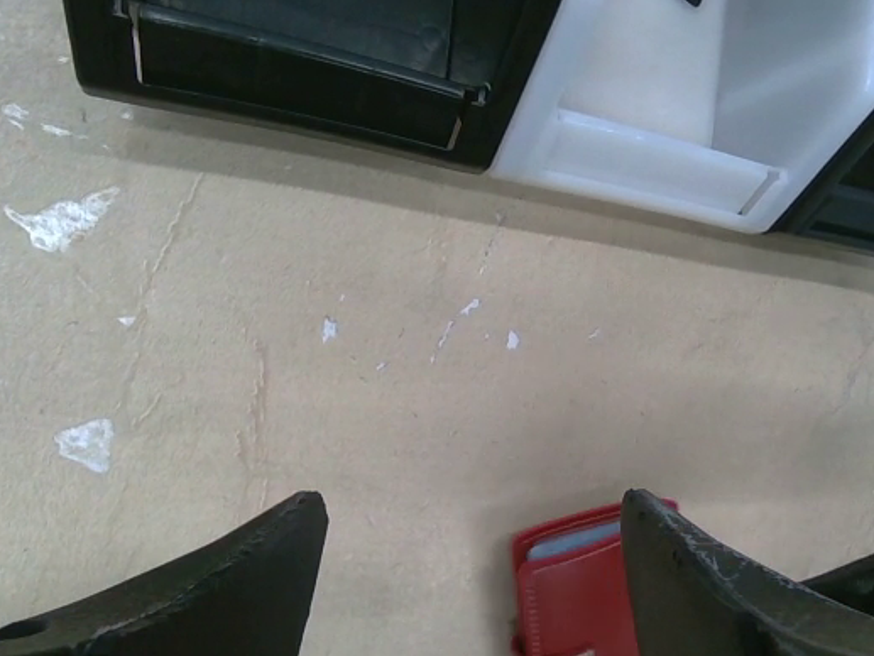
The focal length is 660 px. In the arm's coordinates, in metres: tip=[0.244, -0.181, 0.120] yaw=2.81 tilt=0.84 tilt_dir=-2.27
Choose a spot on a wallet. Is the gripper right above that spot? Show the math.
Wallet: at (575, 646)
Going straight down, the gripper lands at: (375, 445)
Offset right in the image ≈ 0.073 m
Offset up in the image ≈ -0.081 m
Image right, in the arm's axes = (cos(yaw), sin(yaw)) = (cos(2.81), sin(2.81)) = (-0.946, 0.326)
Image up, in the arm's axes = (-sin(yaw), cos(yaw)) = (-0.326, -0.946)
Move = offset right * image right + offset up * image up = 0.073 * (-0.946, 0.326) + (-0.081) * (-0.326, -0.946) = (-0.043, 0.100) m
Target = tip + move = (0.244, -0.181) + (-0.043, 0.100) = (0.201, -0.081) m
Length of the move = sqrt((-0.043)^2 + 0.100^2) = 0.109 m
Lined up (within 0.02 m)? 0.109 >= 0.02, so no
